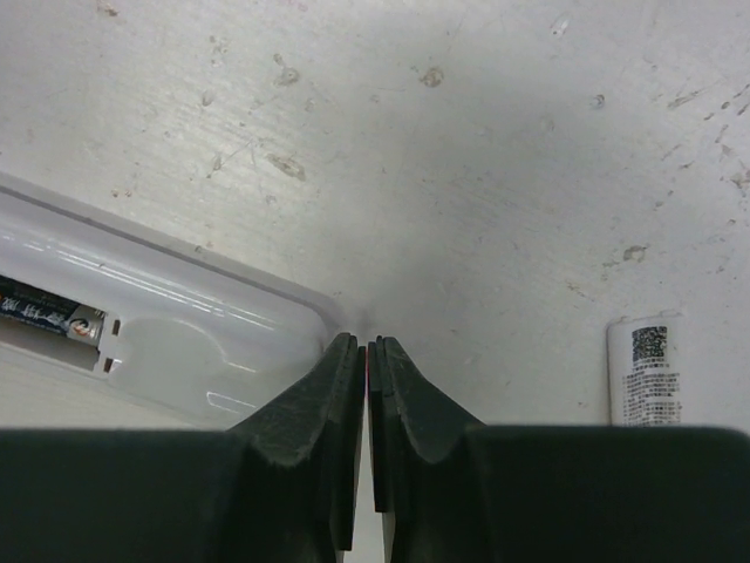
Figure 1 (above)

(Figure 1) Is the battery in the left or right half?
left

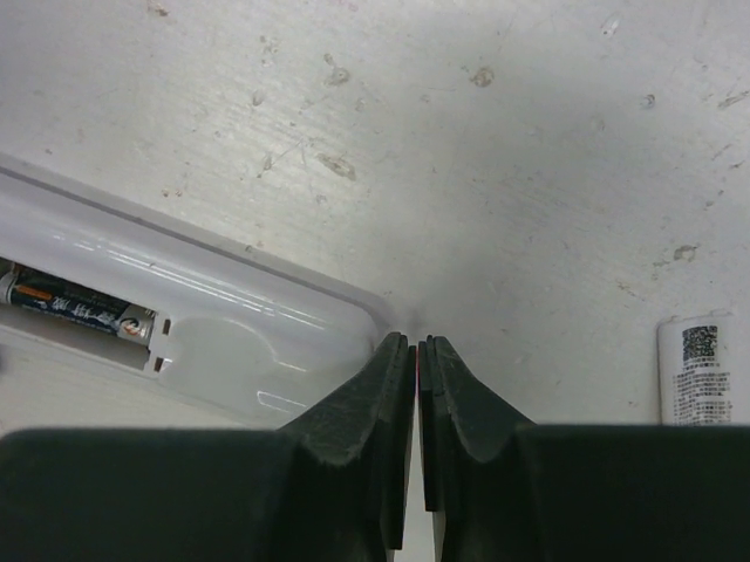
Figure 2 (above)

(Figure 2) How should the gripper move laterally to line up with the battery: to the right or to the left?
left

